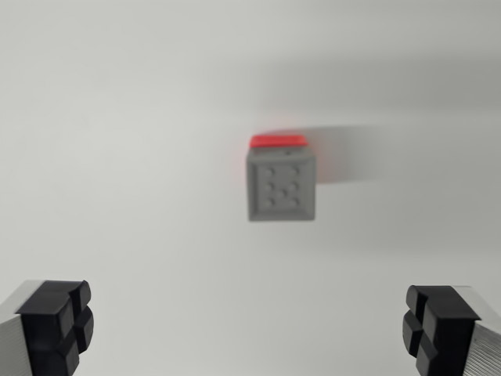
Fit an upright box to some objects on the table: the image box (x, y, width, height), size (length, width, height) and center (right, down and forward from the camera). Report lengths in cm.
1. gray and red block: [247, 135, 69, 86], [6.1, 5.4, 10.4], [2.7, -1.5, 36.5] cm

